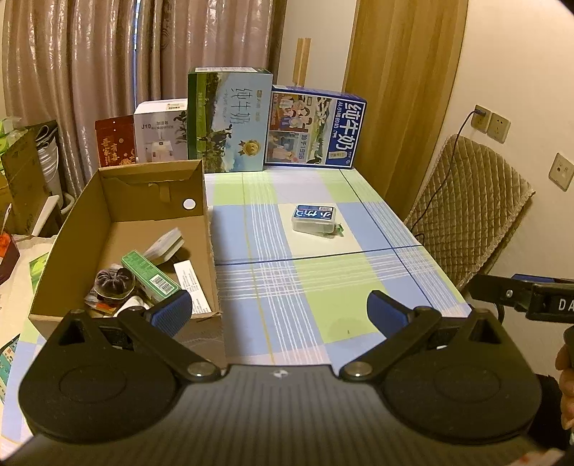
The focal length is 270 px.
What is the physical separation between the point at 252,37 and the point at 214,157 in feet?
3.475

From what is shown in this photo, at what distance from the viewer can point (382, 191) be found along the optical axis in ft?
3.475

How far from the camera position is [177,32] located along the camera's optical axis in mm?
1084

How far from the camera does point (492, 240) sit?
0.682 meters

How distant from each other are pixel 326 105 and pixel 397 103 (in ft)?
1.108

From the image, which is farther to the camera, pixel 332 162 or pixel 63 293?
pixel 332 162

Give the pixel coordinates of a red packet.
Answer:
(114, 145)

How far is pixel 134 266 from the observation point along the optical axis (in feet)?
1.120

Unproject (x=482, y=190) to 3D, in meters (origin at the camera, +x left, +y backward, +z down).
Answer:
(-0.700, -0.725, -0.128)

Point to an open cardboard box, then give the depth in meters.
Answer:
(122,179), 0.440 meters

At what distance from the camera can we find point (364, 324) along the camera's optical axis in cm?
38.3

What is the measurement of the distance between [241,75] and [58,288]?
0.558m

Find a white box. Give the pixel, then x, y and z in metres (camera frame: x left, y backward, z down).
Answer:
(160,131), at (0.293, -0.578, -0.235)

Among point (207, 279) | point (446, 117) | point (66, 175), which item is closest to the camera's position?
point (207, 279)

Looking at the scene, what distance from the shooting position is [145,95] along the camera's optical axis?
4.042ft

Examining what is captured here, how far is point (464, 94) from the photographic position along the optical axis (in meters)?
0.773

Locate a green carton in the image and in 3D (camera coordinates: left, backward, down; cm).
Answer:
[150, 276], at (17.9, -33.4, 6.7)

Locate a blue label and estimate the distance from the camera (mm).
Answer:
[315, 214], 531 mm

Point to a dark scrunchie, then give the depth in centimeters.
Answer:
(113, 281), 29.8 centimeters

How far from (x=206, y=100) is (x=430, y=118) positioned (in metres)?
0.857

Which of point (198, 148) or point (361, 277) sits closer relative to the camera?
point (361, 277)

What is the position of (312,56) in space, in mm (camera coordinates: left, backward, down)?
(-132, -921, -694)

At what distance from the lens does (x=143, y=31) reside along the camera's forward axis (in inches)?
38.83
